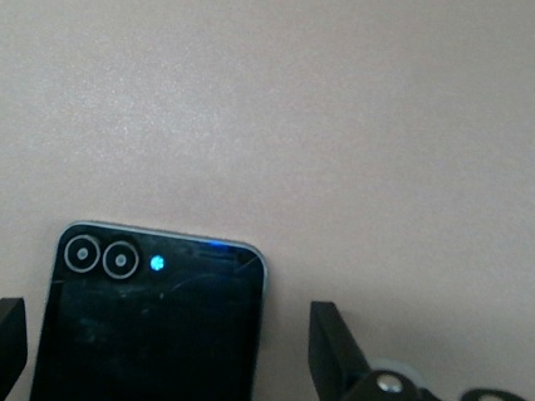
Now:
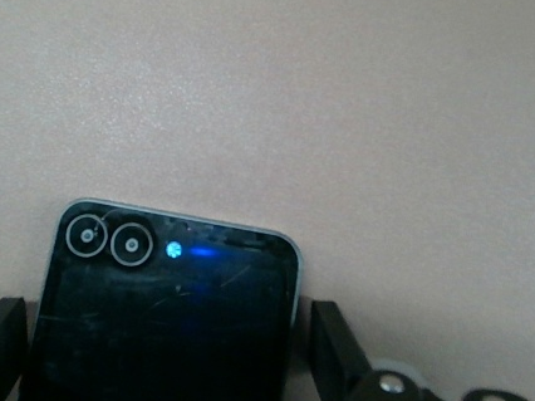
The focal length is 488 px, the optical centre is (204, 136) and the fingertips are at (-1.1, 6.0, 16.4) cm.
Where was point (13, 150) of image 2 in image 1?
[15, 177]
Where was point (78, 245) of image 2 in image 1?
[75, 262]
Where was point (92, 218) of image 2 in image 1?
[86, 238]
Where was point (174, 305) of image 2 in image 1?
[158, 309]
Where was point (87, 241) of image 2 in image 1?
[82, 259]
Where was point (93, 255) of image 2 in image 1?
[88, 270]
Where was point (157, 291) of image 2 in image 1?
[143, 298]
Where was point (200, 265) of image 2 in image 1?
[179, 275]
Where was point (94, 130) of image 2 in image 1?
[86, 158]
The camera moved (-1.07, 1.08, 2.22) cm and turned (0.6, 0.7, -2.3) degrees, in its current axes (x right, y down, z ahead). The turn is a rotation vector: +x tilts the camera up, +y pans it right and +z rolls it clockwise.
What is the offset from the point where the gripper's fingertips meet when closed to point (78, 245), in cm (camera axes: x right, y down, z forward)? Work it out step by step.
Match in image 1: (75, 262)
Lens distortion: small
Without the rotation = (75, 262) rotated by (-0.6, -0.7, 2.3) degrees = (63, 262)
Disparity in y = 262 − 245 = 17 px
Pixels from centre = 262 − 136 = 126 px
Depth = (focal length × move down − pixels from centre × move ahead) ÷ disparity = (488 × 1.08 − 126 × 2.22) ÷ 17 = (527.04 − 279.72) ÷ 17 = 247.32 ÷ 17 = 14.5 cm
Right of the camera = (x − centre x) × depth ÷ focal length = (78 − 204) × 14.5 ÷ 488 = -3.7 cm
Down from the camera = (y − centre y) × depth ÷ focal length = (245 − 136) × 14.5 ÷ 488 = 3.2 cm
Offset = (right, down, depth) − fingertips = (-3.7, 3.2, 14.5) − (-1.1, 6.0, 16.4) = (-2.6, -2.8, -1.9) cm
Would the fingertips close on that exact spot? no
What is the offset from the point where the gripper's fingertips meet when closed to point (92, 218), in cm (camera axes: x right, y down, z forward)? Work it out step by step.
Match in image 1: (86, 238)
Lens distortion: small
Without the rotation = (86, 238) rotated by (-0.6, -0.7, 2.3) degrees = (75, 239)
Disparity in y = 239 − 218 = 21 px
Pixels from centre = 239 − 136 = 103 px
Depth = (focal length × move down − pixels from centre × move ahead) ÷ disparity = (488 × 1.08 − 103 × 2.22) ÷ 21 = (527.04 − 228.66) ÷ 21 = 298.38 ÷ 21 = 14.2 cm
Right of the camera = (x − centre x) × depth ÷ focal length = (92 − 204) × 14.2 ÷ 488 = -3.3 cm
Down from the camera = (y − centre y) × depth ÷ focal length = (218 − 136) × 14.2 ÷ 488 = 2.4 cm
Offset = (right, down, depth) − fingertips = (-3.3, 2.4, 14.2) − (-1.1, 6.0, 16.4) = (-2.2, -3.6, -2.2) cm
Would the fingertips close on that exact spot? no
